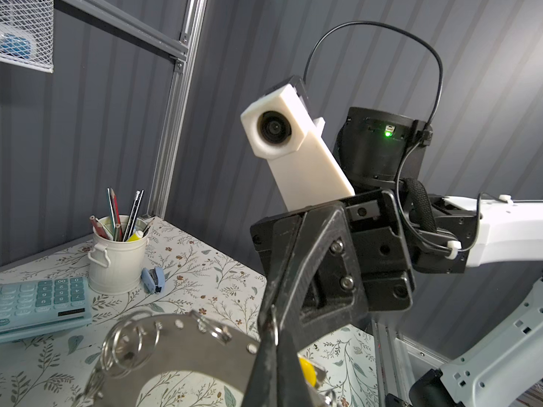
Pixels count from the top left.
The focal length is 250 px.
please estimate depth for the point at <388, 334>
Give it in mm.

Depth: 662 millimeters.

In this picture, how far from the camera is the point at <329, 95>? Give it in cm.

Estimated at 60.4 centimeters.

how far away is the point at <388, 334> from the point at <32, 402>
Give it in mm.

710 millimeters or so.

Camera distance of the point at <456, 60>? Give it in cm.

The depth is 51.6 centimeters.

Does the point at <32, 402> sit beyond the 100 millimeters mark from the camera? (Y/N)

Y

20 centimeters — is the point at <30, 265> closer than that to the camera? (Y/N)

N

